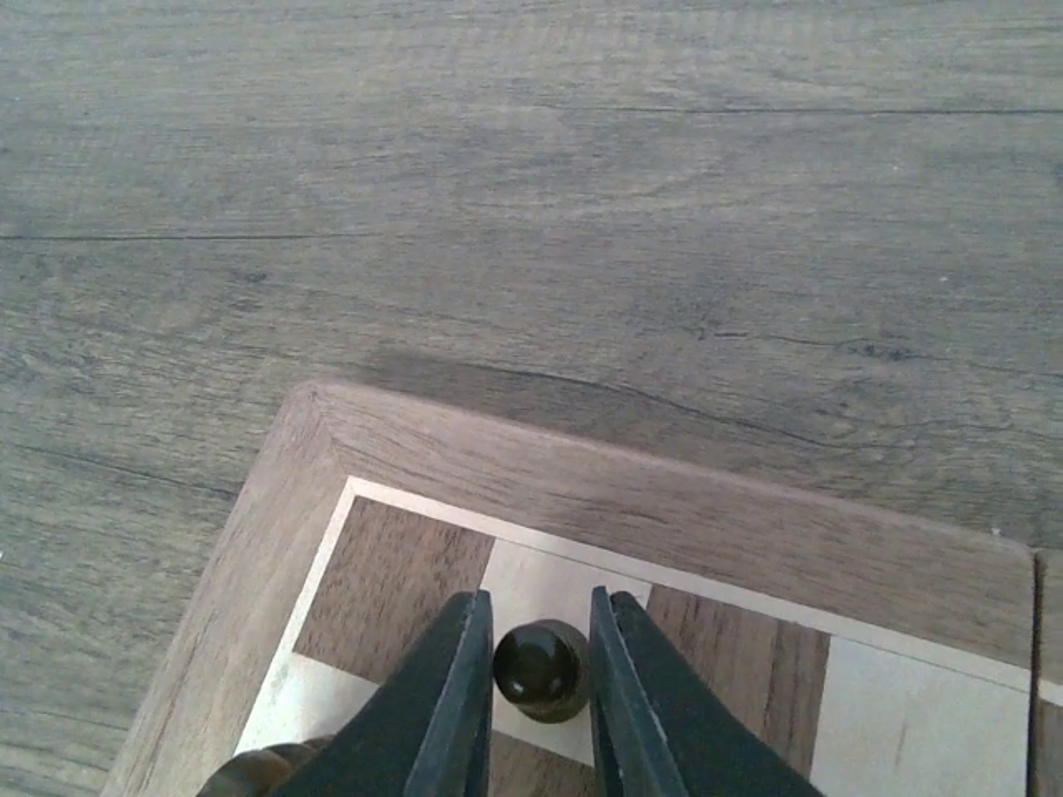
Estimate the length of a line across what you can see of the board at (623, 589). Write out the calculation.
Actual span: about 14.8 cm
Edges: (198, 588), (1034, 590)
Span in pixels = sqrt((1034 - 198)^2 + (590 - 588)^2) = 836 px
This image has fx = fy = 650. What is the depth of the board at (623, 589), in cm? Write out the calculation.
Distance from the camera = focal length * actual span / span in pixels = 650 * 14.8 / 836 = 11.5 cm
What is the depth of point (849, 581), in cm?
10.8
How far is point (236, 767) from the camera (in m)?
0.082
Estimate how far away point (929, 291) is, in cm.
15.4
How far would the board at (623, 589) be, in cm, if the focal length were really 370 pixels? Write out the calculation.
Distance from the camera = focal length * actual span / span in pixels = 370 * 14.8 / 836 = 6.6 cm
